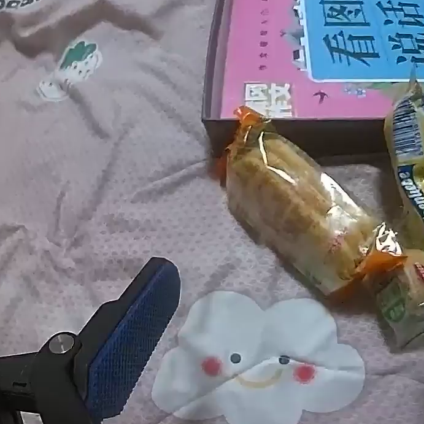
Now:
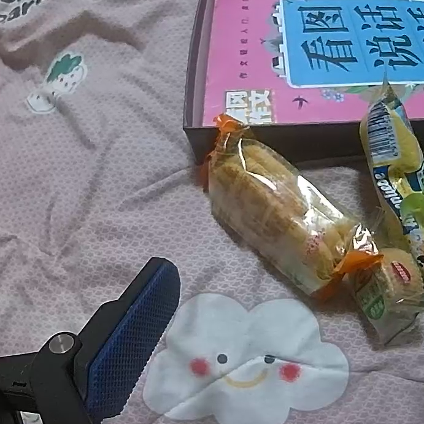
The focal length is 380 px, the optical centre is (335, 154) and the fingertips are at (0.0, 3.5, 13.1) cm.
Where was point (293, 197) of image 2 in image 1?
[315, 194]
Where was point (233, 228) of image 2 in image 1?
[250, 224]
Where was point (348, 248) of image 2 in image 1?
[371, 248]
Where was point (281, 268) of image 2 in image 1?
[300, 267]
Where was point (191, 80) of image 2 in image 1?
[210, 70]
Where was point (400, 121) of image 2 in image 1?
out of view
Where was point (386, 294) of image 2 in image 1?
[408, 296]
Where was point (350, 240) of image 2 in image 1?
[372, 240]
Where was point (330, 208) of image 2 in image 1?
[353, 206]
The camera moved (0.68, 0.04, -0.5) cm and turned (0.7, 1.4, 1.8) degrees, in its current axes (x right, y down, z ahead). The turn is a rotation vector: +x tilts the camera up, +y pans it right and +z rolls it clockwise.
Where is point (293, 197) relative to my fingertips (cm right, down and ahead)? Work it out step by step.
Same point in image 1: (315, 194)
Lens distortion: small
Without the rotation = (315, 194) rotated by (-0.7, -1.4, -1.8) degrees = (307, 200)
Shift in x = 307 - 293 = 14 px
Pixels from centre = 307 - 335 = -28 px
Depth = (focal length · move right - pixels from centre · move ahead) / shift = (380 · 0.68 - (-28) · (-0.5)) / 14 = (258.4 - 14) / 14 = 244.4 / 14 = 17.5 cm
Right of the camera = (x - centre x) · depth / focal length = (293 - 335) · 17.5 / 380 = -1.9 cm
Down from the camera = (y - centre y) · depth / focal length = (197 - 154) · 17.5 / 380 = 2.0 cm
Offset = (right, down, depth) - fingertips = (-1.9, 2.0, 17.5) - (0.0, 3.5, 13.1) = (-1.9, -1.5, 4.4) cm
Between the fingers? no
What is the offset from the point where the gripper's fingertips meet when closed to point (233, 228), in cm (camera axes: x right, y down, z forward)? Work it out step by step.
Same point in image 1: (250, 224)
Lens distortion: small
Without the rotation = (250, 224) rotated by (-0.7, -1.4, -1.8) degrees = (242, 232)
Shift in x = 242 - 233 = 9 px, too small to triangulate
Depth by eye ≈ 18.9 cm
Right of the camera ≈ -5.3 cm
Down from the camera ≈ 3.8 cm
Offset = (right, down, depth) - fingertips = (-5.3, 3.8, 18.9) - (0.0, 3.5, 13.1) = (-5.3, 0.3, 5.8) cm
Between the fingers? no
